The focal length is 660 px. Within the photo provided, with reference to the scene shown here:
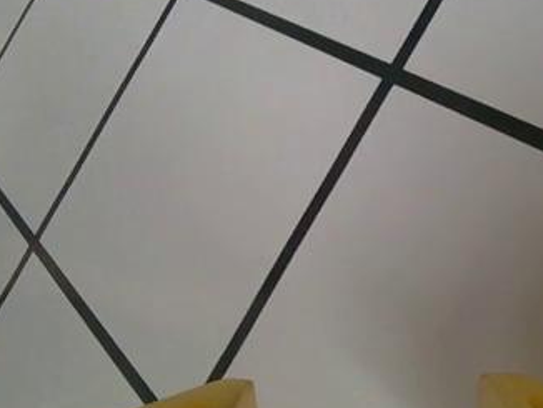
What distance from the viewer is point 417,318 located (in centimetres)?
12.9

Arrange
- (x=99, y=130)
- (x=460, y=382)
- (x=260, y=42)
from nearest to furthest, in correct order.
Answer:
(x=460, y=382)
(x=260, y=42)
(x=99, y=130)

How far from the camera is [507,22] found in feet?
0.438

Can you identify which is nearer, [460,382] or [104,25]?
[460,382]

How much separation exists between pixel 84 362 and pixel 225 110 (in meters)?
0.081

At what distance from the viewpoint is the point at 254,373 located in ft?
0.503

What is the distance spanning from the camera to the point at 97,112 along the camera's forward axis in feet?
0.759

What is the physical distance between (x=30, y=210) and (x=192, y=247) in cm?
8.7

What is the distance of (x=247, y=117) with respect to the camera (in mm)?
180

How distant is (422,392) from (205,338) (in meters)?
0.061

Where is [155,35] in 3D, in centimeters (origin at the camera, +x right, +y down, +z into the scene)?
(-3.8, -5.6, 22.3)

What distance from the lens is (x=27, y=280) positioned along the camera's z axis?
228 mm

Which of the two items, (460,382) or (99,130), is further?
(99,130)

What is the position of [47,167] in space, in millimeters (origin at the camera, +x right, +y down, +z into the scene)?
(-78, -13, 242)

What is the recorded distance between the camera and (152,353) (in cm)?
17.8

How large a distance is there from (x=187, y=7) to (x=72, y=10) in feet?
0.242

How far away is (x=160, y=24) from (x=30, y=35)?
0.089 metres

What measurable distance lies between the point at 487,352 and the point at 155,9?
16.4 centimetres

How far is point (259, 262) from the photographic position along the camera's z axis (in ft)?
0.531

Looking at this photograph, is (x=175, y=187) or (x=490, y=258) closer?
(x=490, y=258)

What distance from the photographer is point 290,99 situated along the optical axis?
171 mm

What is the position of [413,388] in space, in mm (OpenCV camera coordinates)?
(27, 35, 126)

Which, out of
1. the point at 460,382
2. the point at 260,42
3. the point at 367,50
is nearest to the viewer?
the point at 460,382
